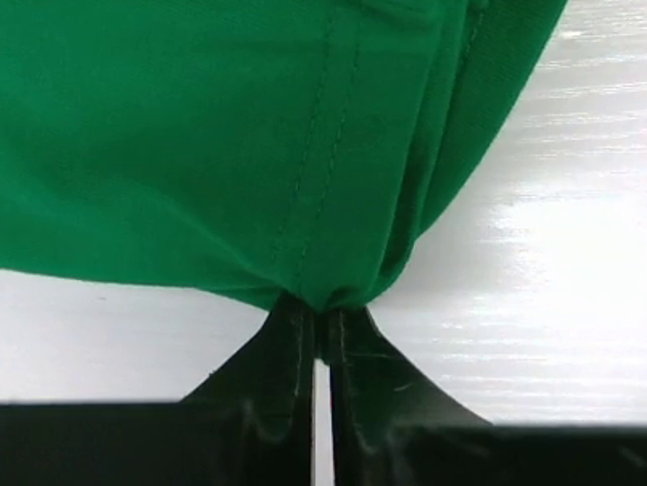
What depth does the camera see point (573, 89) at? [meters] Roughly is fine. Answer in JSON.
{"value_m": 0.12}
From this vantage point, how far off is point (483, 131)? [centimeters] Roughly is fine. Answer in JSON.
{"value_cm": 12}
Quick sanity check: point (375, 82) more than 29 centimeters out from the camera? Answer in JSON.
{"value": false}
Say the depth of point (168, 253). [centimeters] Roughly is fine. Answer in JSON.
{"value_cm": 15}
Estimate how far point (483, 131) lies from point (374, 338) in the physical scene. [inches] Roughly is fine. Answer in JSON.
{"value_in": 2}
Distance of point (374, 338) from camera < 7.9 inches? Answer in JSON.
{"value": true}
